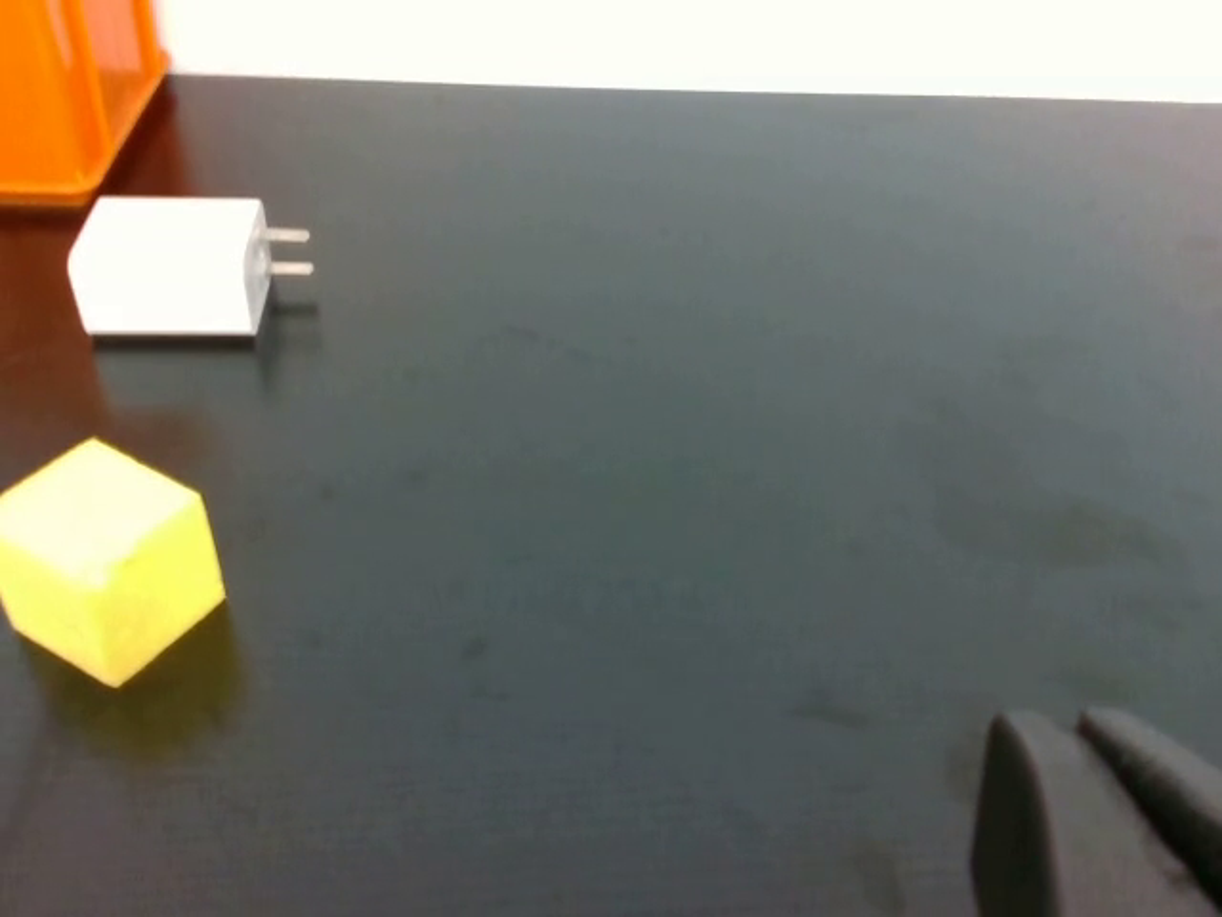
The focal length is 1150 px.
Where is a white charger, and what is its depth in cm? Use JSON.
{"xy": [170, 268], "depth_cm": 36.9}
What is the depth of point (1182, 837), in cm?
9.2
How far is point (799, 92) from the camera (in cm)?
57.1
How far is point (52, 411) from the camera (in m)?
0.351
